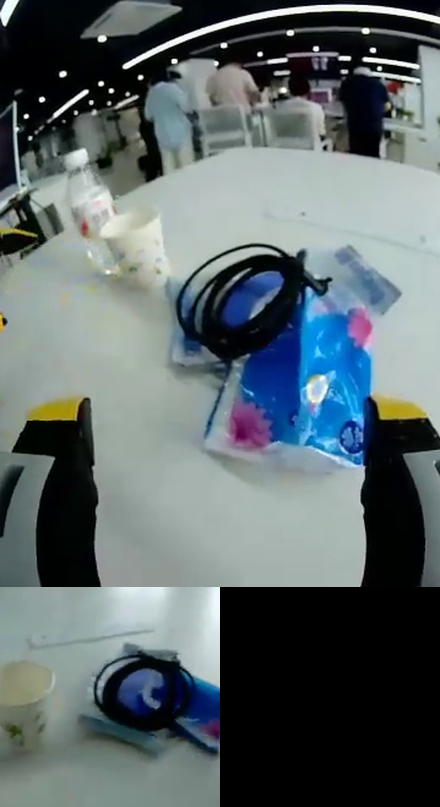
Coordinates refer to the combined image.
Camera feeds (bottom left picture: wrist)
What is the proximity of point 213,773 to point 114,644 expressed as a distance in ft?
1.018

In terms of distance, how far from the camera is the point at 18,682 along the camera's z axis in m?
0.228

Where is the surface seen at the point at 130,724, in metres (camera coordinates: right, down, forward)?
(0.024, 0.032, 0.267)

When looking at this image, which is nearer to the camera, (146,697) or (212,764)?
(212,764)

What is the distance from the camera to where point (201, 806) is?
0.205m

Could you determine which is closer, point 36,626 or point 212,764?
point 212,764

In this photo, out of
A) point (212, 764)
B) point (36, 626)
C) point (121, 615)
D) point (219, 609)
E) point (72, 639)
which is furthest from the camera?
point (219, 609)

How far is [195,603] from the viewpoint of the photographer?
775mm

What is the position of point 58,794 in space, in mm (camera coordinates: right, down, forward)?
(-46, 95, 207)

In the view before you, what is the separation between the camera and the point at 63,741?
0.850 ft

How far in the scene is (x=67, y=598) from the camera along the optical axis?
670 mm

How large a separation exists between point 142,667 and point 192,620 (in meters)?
0.395

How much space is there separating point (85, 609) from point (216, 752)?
19.73 inches

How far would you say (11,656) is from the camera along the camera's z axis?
0.384 m

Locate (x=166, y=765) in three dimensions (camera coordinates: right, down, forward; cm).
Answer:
(6.1, 7.6, 24.5)

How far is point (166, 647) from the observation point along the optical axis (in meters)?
0.465

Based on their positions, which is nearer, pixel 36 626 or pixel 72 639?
pixel 72 639

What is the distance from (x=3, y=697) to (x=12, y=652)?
204 millimetres

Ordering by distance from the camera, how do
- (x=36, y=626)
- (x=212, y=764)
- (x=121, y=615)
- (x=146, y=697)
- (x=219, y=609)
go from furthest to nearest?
(x=219, y=609)
(x=121, y=615)
(x=36, y=626)
(x=146, y=697)
(x=212, y=764)

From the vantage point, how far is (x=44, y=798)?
0.659 feet

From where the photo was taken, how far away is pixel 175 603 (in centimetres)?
74.4

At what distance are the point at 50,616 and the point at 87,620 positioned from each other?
0.097 meters

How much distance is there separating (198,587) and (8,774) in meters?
1.172
